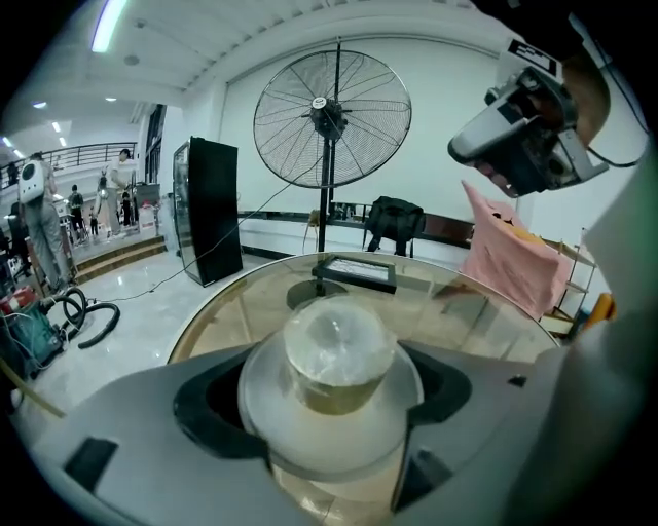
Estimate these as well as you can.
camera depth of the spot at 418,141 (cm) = 100.5
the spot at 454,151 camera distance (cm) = 9.9
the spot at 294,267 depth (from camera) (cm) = 36.0
